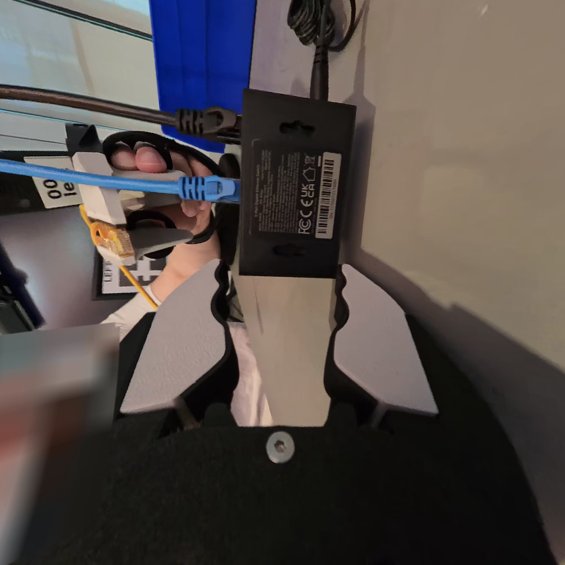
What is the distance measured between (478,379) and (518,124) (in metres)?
0.081

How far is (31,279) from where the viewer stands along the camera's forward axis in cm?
152.0

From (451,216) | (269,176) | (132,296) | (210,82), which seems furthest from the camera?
(132,296)

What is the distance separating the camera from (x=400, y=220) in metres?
0.107

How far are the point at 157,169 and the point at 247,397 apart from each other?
1.088 ft

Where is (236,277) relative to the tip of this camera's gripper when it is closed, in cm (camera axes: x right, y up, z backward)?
(-8.1, -0.1, -28.1)

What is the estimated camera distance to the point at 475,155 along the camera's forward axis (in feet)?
0.260

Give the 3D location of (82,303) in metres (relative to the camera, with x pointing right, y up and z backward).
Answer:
(-1.433, -0.149, -1.699)

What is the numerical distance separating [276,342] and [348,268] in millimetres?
165

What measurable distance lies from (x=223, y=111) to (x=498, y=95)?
3.89 inches

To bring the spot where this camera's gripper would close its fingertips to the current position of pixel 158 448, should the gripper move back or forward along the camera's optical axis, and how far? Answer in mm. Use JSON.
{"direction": "back", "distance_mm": 95}

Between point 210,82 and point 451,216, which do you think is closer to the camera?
point 451,216

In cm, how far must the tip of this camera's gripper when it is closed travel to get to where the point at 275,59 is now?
20.6

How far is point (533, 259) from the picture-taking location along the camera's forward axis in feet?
0.222

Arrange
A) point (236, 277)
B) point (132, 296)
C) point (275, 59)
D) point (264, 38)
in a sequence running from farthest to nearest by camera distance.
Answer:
point (132, 296) > point (236, 277) > point (264, 38) > point (275, 59)

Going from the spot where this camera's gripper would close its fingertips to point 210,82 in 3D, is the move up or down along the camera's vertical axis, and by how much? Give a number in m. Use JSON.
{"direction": "up", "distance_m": 0.220}

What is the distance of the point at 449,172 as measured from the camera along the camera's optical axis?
0.087 m

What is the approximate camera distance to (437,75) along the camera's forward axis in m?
0.088

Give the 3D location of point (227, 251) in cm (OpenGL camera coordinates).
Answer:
(-9.9, 5.6, -42.1)

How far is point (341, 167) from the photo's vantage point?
0.378 ft

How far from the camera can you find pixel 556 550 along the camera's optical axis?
0.067 m

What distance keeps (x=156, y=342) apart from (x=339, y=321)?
69mm

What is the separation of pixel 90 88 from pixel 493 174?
10.141 feet

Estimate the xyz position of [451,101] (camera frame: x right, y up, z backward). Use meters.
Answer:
(0.060, 0.064, -0.085)

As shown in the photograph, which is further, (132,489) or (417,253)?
(417,253)

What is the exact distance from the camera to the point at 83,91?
6.713 feet

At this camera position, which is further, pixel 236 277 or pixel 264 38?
pixel 236 277
